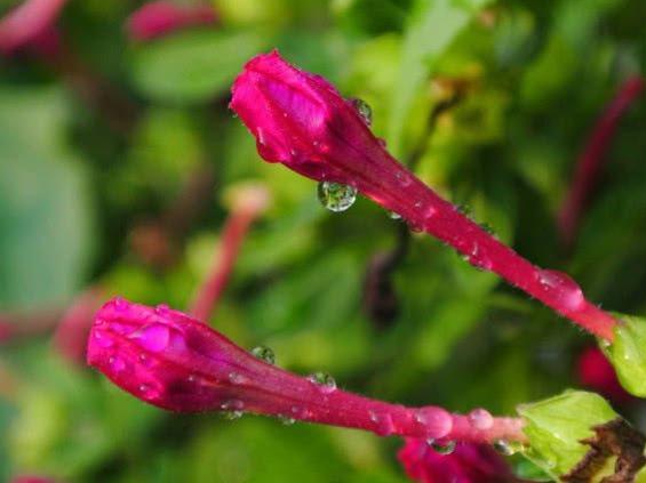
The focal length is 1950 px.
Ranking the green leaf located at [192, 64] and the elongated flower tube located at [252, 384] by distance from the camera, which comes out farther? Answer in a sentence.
The green leaf is more distant.
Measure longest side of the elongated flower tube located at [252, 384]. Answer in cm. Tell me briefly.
About 3.7cm.
